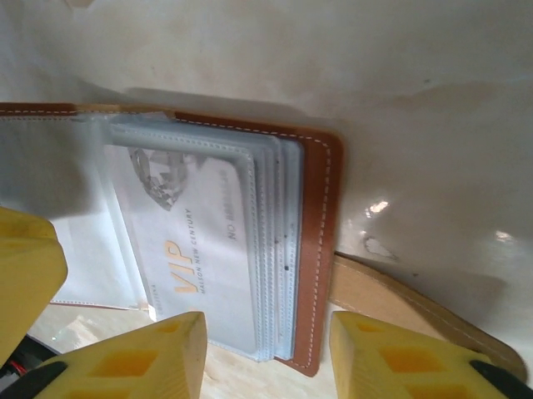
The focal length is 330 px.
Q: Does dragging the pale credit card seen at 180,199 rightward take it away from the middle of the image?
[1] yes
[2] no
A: [2]
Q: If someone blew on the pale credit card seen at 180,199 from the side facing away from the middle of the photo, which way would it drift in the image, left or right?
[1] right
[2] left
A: [1]
